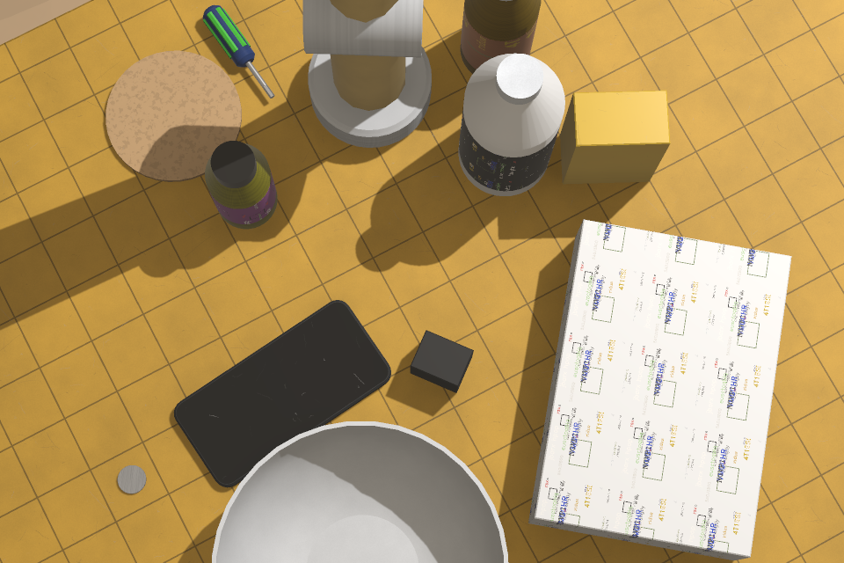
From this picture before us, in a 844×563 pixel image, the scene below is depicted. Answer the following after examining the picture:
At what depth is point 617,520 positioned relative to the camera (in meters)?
1.109

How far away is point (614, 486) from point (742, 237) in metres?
0.221

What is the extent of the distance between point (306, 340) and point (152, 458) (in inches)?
5.39

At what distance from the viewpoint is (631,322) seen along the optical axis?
113.6cm

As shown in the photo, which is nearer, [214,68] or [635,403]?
[635,403]

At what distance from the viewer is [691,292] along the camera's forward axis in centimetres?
114.1

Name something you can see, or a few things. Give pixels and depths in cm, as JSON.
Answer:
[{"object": "box", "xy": [661, 391], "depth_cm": 112.7}, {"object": "coaster", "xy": [172, 114], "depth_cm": 121.9}]

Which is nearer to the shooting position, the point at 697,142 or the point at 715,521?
the point at 715,521

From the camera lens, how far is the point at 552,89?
3.569 ft

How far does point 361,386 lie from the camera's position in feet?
3.857

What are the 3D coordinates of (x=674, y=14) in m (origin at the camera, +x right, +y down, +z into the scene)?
(0.190, -0.201, 1.243)

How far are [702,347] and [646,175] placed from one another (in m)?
0.142

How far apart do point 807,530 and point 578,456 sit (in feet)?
0.600

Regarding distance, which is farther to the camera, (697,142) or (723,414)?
(697,142)

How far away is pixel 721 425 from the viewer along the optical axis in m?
1.122

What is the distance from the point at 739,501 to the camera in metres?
1.112

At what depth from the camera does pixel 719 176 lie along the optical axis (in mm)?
1218

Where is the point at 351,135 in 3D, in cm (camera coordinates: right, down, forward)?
(-5.1, -10.5, 119.1)
